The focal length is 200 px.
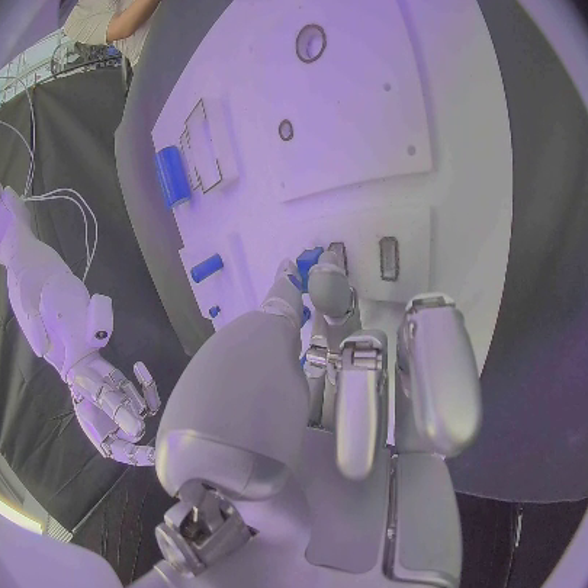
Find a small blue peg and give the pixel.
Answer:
[309,263]

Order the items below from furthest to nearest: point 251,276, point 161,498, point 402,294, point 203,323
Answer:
point 161,498 > point 203,323 > point 251,276 > point 402,294

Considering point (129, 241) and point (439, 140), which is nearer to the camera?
point (439, 140)

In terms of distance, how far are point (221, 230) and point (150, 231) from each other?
0.328 metres

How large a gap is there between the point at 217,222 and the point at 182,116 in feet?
0.391

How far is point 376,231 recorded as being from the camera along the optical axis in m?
0.118

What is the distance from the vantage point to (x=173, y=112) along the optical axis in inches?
7.31

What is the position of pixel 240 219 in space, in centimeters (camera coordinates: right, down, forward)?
(-5.4, -6.1, 19.2)

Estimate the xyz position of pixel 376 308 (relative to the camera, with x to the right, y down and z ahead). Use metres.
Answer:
(0.065, 0.008, 0.147)

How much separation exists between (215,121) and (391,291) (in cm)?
18.3

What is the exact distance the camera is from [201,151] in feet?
0.538

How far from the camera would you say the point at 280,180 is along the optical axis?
0.467 ft

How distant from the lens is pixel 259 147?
145 mm

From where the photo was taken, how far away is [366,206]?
119 millimetres

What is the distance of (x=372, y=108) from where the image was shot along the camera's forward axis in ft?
0.288

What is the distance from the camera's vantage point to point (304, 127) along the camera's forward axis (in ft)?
0.377

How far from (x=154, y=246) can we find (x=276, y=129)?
44.4 centimetres

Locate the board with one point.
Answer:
(356, 93)

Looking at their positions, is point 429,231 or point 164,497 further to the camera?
point 164,497
